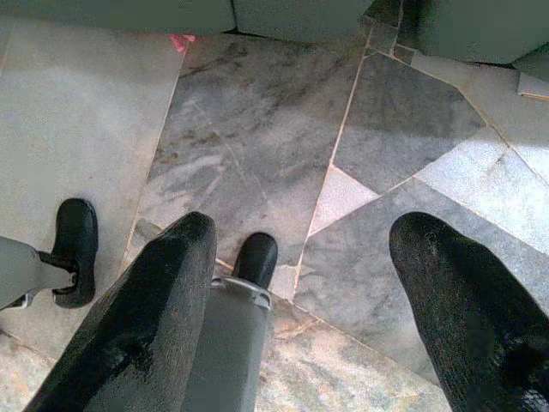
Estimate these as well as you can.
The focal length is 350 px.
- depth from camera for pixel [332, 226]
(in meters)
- 0.646 m.
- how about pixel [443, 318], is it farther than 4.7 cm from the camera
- Yes.
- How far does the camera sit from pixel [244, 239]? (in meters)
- 0.647 m.
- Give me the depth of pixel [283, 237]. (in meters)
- 0.646 m.
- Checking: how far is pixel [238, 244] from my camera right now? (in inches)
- 25.5 in.
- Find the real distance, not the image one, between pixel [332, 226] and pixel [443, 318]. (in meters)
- 0.575 m.
